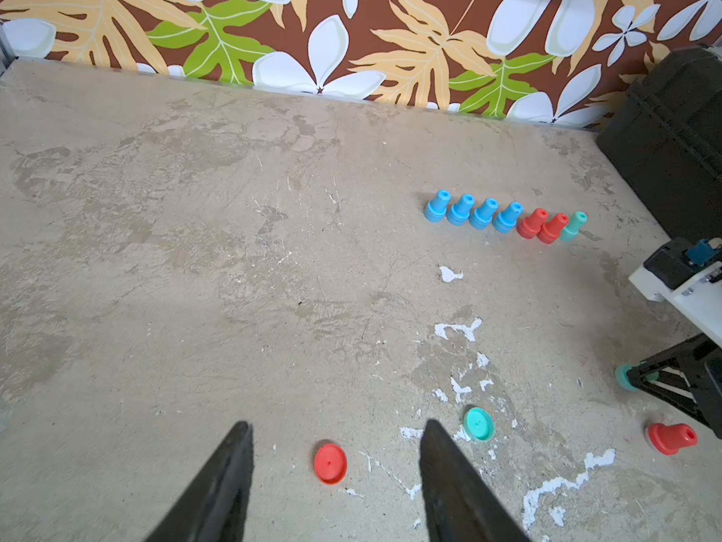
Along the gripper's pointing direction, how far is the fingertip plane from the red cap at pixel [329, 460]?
Around 4.3 inches.

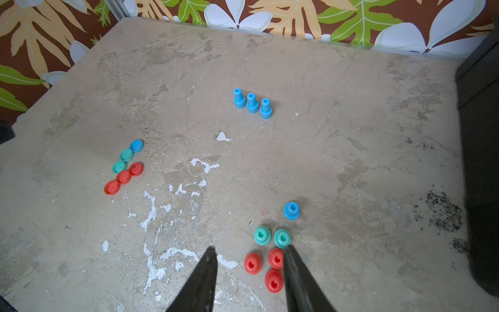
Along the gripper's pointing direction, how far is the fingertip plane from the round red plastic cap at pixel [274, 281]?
Around 3.0 inches.

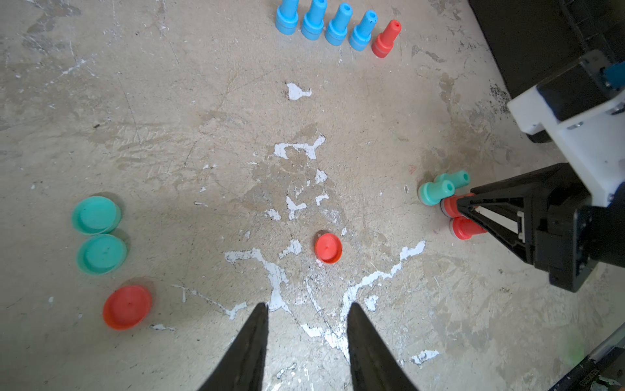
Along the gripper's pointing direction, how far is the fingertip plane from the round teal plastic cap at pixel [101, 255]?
Around 2.3 inches.

